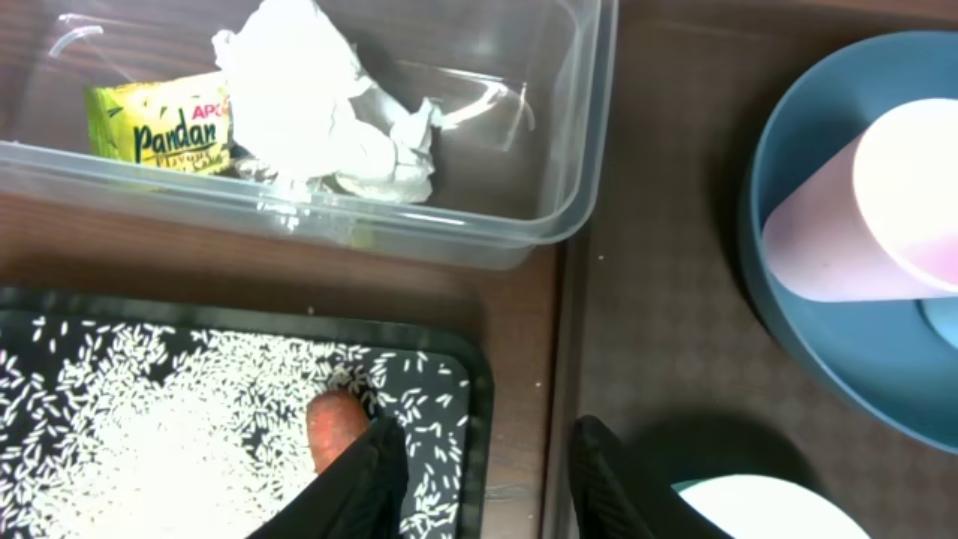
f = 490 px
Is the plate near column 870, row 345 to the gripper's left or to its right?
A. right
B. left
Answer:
A
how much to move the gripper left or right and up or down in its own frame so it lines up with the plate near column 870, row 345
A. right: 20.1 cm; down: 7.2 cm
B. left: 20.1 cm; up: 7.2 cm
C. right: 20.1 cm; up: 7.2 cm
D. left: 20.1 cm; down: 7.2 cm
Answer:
A
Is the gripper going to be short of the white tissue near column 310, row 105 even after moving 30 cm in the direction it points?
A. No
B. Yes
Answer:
A
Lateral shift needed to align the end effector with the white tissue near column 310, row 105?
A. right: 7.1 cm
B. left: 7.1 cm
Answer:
B
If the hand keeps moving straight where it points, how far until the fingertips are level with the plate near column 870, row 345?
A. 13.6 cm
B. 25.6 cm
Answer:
A
